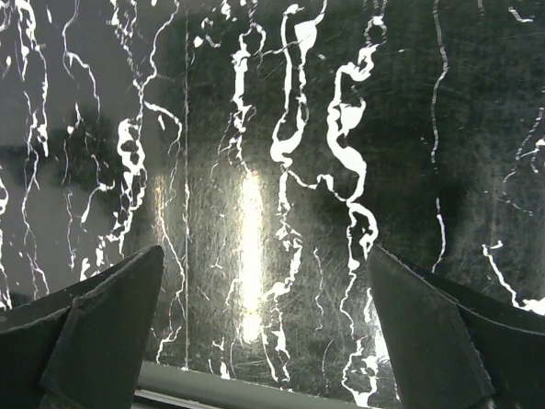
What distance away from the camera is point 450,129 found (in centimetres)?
21.8

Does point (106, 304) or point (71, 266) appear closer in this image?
point (106, 304)

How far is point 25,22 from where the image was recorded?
0.306 m

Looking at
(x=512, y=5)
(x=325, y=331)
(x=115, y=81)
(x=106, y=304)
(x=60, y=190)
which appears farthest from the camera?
(x=60, y=190)

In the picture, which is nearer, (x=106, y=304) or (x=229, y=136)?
(x=106, y=304)

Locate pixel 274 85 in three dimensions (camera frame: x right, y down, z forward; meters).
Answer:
(0.001, -0.081, 0.247)

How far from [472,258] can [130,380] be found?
202 millimetres

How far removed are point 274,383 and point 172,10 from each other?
0.289 m

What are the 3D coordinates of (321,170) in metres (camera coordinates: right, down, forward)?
(0.033, -0.023, 0.243)

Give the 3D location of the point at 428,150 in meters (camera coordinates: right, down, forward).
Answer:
(0.096, -0.033, 0.223)

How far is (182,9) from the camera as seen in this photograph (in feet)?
0.860

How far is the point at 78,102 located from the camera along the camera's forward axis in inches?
11.71

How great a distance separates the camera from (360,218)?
0.239 metres

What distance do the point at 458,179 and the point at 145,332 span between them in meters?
0.193

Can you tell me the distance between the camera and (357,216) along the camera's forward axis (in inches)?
9.42

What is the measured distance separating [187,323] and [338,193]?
159 millimetres

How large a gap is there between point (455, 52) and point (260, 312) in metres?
0.214

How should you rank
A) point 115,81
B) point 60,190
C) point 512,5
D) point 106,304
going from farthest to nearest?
point 60,190 > point 115,81 > point 512,5 > point 106,304

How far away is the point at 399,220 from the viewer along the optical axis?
0.231m

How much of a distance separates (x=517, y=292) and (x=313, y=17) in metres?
0.214

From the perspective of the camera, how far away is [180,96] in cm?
26.9

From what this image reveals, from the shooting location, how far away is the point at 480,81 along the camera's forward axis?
211mm

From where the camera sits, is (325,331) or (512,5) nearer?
(512,5)
